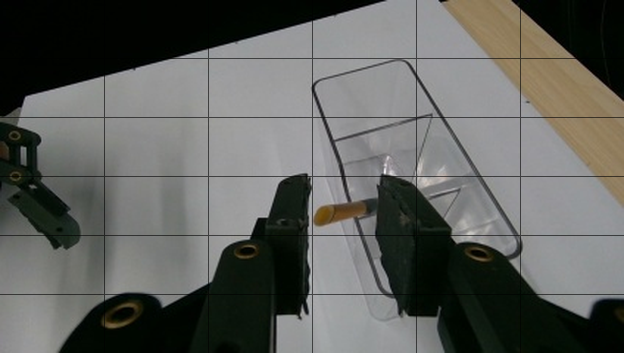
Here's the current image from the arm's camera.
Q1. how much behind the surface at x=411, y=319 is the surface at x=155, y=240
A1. 0.051 metres

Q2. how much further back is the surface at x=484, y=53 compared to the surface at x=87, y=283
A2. 0.084 metres

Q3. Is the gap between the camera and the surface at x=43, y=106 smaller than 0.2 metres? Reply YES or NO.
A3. NO

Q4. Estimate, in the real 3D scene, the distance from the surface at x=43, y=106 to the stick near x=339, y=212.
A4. 0.397 metres

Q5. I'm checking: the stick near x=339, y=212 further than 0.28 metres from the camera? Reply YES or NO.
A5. NO

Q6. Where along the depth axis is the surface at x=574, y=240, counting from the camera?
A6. 0.229 metres

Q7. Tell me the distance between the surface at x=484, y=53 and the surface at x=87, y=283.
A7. 0.427 metres

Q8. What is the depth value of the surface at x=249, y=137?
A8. 0.309 metres

